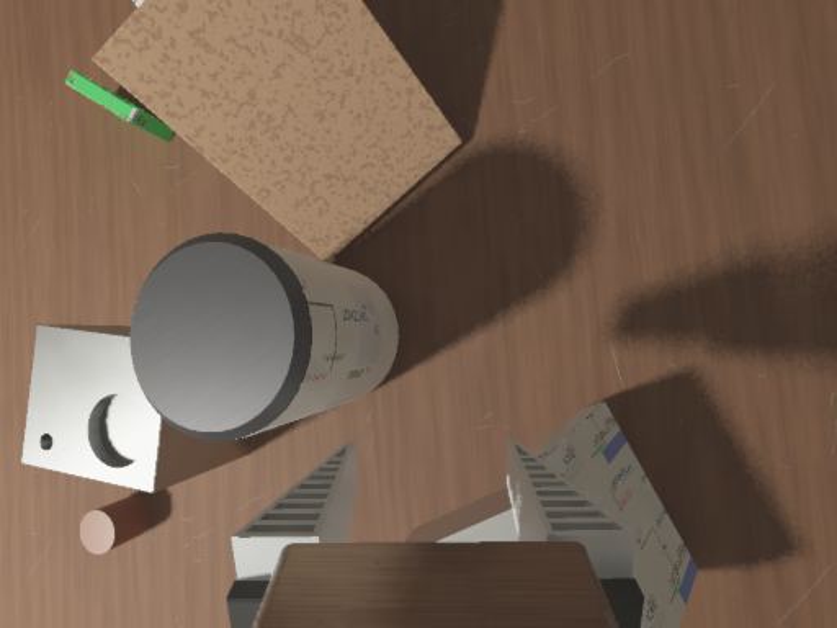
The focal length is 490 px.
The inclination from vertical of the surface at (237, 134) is 42 deg.
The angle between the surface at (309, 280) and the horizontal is 90 deg.
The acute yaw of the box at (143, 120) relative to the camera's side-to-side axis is 32 deg.
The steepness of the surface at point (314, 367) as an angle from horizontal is 89 deg.
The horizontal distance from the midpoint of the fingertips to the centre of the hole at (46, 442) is 8 inches.
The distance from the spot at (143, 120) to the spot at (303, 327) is 8 inches.
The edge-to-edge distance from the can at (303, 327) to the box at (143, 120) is 5 inches.
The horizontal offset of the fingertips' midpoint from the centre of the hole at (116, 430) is 6 inches.
